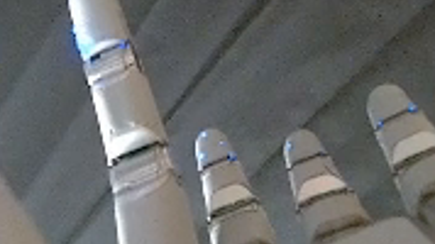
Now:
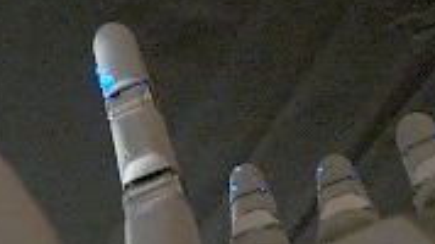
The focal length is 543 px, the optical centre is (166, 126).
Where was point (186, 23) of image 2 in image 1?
out of view
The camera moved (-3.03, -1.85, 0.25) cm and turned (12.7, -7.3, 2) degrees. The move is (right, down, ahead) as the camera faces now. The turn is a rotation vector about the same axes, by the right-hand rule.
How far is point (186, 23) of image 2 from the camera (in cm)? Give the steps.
Match in image 1: out of view, so can't triangulate
Depth by eye ≈ 63.1 cm
